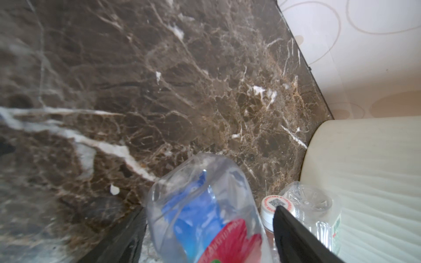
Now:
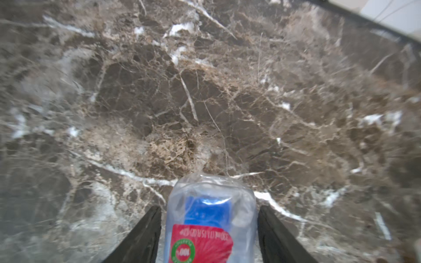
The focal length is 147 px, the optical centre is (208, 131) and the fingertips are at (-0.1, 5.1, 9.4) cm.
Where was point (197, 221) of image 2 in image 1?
out of view
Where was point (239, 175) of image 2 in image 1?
[70, 110]
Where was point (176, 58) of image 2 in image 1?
out of view
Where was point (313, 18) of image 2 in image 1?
out of view
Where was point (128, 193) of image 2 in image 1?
out of view
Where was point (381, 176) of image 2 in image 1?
[252, 145]
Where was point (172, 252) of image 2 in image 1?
out of view
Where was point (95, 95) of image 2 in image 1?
out of view
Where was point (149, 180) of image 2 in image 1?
out of view
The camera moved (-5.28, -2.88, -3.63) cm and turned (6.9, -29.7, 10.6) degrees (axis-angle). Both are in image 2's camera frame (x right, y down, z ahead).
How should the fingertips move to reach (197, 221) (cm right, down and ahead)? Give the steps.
In image 1: out of view, so can't triangulate
Depth by eye ≈ 7.6 cm
Right of the camera ≈ -0.6 cm
Down from the camera ≈ 4.4 cm
From the fingertips = (right, down, depth) - fingertips = (-0.6, 4.4, 7.6) - (-0.1, 5.1, 9.4) = (-0.5, -0.7, -1.8) cm
If I closed now, would that point be between the fingertips? maybe
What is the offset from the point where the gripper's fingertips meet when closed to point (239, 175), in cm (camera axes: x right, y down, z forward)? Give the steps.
In image 1: (70, 110)
Lens distortion: small
Without the rotation = (70, 110) rotated by (-6.9, 29.7, -10.6) degrees = (173, 144)
Shift in x = 173 - 239 = -66 px
Pixels from centre = 173 - 208 = -35 px
Depth = (focal length × move right - pixels from centre × move ahead) / shift = (147 × (-5.28) - (-35) × (-3.63)) / (-66) = (-776.16 - 127.05) / (-66) = -903.21 / (-66) = 13.7 cm
Right of the camera ≈ 2.8 cm
Down from the camera ≈ 3.8 cm
From the fingertips = (right, down, depth) - fingertips = (2.8, 3.8, 13.7) - (-0.1, 5.1, 9.4) = (2.9, -1.3, 4.3) cm
If I closed now, would that point be between the fingertips? no
